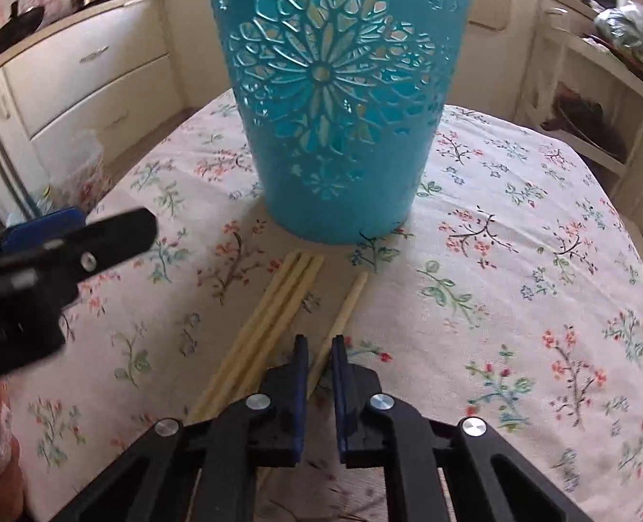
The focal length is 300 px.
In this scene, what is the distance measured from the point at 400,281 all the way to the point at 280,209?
0.078 meters

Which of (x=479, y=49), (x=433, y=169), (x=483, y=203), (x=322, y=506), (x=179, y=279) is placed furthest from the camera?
(x=479, y=49)

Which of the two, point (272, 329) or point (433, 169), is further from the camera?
point (433, 169)

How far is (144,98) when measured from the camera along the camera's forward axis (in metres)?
1.002

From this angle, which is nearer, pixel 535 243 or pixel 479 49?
pixel 535 243

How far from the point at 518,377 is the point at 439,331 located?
0.160 feet

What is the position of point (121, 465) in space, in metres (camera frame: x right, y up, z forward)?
(-0.049, -0.049, 0.046)

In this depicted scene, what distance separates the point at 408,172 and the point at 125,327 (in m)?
0.172

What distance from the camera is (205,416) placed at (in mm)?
107

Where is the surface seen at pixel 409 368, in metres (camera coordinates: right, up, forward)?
(0.039, -0.047, 0.121)

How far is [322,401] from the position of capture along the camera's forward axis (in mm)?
113

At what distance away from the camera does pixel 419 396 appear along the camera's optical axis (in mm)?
112

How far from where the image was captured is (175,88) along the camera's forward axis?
1.148 metres

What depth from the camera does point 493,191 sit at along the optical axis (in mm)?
203

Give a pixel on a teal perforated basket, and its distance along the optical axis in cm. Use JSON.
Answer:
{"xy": [337, 97], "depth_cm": 9.7}

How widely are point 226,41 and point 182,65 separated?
142.0cm

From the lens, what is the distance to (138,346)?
0.127m

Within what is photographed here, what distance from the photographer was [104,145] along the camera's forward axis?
0.906m

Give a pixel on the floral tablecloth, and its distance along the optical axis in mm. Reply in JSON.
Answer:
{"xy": [537, 289], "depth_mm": 144}
